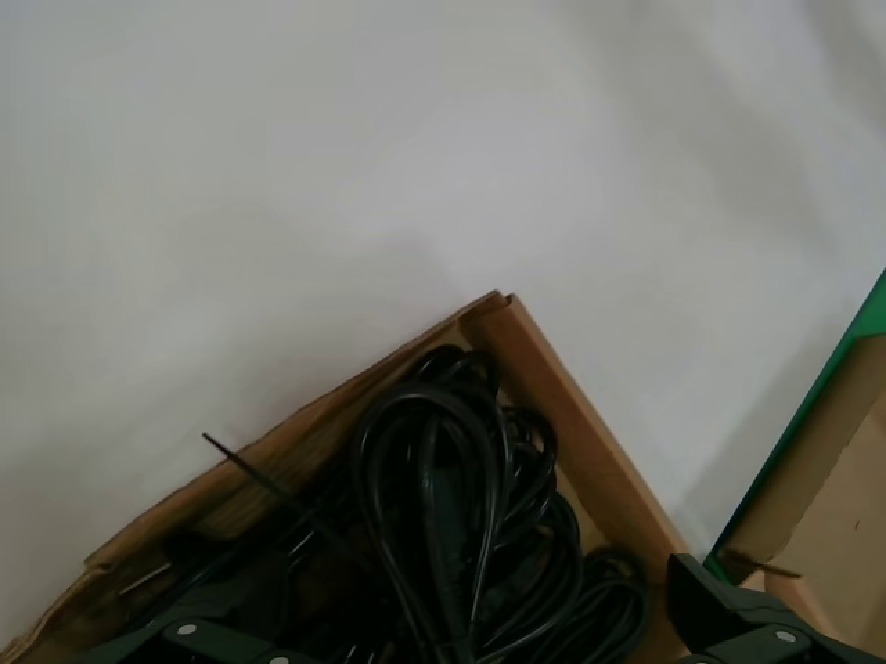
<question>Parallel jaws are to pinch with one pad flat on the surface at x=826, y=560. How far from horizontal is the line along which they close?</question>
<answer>89 deg.</answer>
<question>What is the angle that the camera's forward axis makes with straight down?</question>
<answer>26 deg.</answer>
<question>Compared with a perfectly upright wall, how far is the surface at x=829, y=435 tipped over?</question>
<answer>9 deg.</answer>
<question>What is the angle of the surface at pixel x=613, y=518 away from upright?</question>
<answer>2 deg.</answer>
